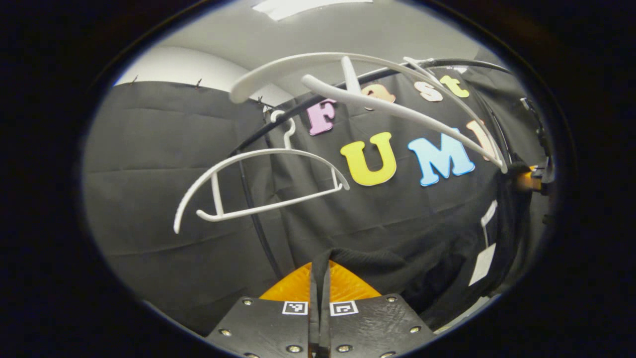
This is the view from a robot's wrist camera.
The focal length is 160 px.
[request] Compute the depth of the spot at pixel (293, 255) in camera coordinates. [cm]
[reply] 93.0
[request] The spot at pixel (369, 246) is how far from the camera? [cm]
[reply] 79.1
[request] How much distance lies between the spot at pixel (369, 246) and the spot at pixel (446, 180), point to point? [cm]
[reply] 60.8
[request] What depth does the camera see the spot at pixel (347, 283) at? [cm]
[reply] 9.0
